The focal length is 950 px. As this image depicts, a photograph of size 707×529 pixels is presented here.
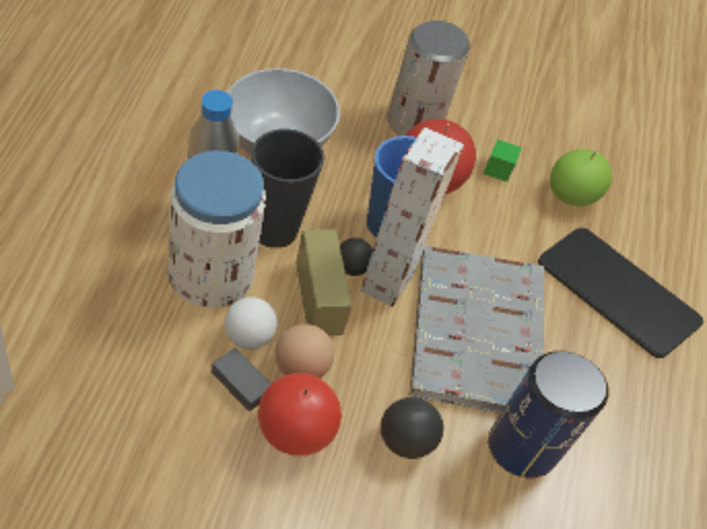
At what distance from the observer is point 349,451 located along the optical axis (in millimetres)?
897

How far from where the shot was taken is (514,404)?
0.867 m

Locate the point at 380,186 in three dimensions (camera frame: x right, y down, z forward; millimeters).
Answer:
(24, -78, 1006)

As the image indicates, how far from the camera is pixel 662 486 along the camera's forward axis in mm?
936

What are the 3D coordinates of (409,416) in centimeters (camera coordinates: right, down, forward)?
(4.9, 13.7, 86.8)

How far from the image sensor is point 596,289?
1062 mm

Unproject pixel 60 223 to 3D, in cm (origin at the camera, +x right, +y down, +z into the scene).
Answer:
(-31.5, -4.7, 100.5)

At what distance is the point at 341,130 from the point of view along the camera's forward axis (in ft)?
3.812

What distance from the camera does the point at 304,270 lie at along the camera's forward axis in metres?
0.983

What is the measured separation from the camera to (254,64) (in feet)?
3.971

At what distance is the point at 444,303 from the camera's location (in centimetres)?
100.7

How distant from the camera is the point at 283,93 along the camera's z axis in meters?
1.146
